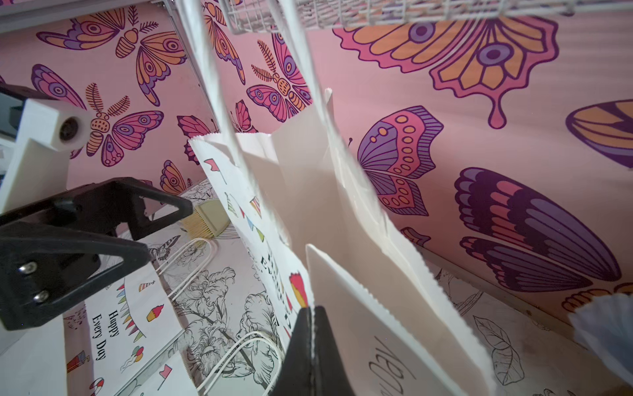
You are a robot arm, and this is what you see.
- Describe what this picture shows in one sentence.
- A robot gripper is near an open white paper bag on a surface with line drawings, with another bag lying to the left and a pink butterfly-patterned wall behind.
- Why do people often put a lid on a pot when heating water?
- A lid keeps the heat in, so the water boils faster.
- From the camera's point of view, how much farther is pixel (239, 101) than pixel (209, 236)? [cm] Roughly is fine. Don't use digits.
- Eleven centimetres
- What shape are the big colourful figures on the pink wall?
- They are shaped like butterflies with spread wings.
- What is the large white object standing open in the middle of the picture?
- A paper gift bag
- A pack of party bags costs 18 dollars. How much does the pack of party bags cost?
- The pack of party bags costs 18 dollars.
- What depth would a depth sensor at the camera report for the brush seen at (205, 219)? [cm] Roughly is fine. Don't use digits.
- Fifty centimetres
